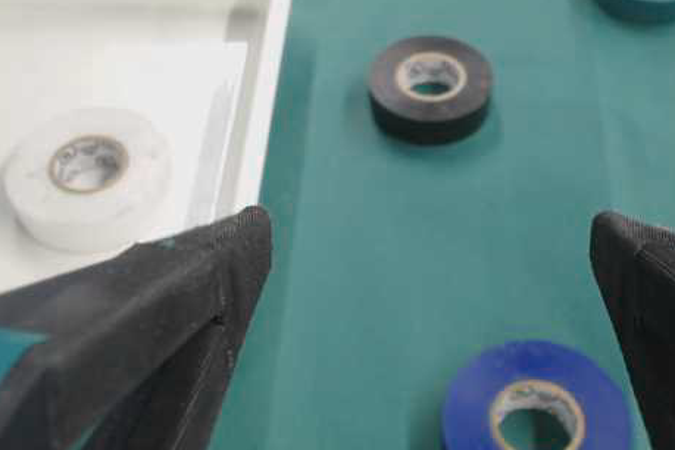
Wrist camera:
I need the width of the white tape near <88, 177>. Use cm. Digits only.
7.5
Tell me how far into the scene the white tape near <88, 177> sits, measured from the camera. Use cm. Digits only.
45.1
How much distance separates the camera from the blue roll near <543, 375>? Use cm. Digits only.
38.3
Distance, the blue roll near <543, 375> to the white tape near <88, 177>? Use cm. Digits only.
23.6
